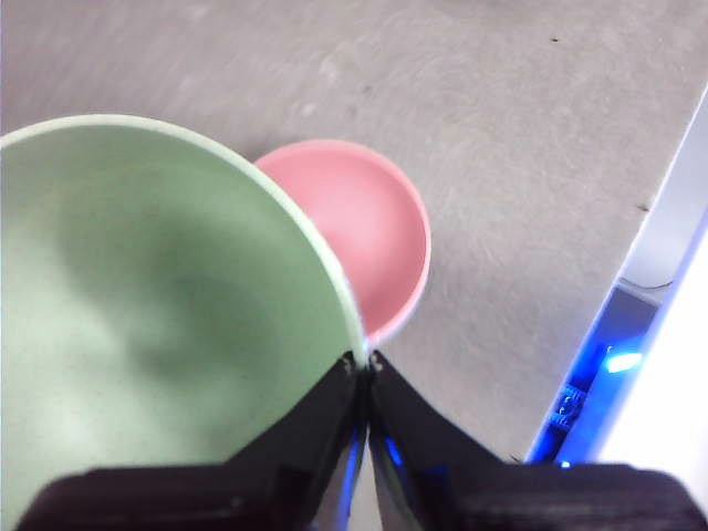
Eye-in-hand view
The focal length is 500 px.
Q: Of pixel x=635, y=72 and the green bowl located at x=145, y=299, which sits deeper in the scene?
[a] pixel x=635, y=72
[b] the green bowl located at x=145, y=299
A: a
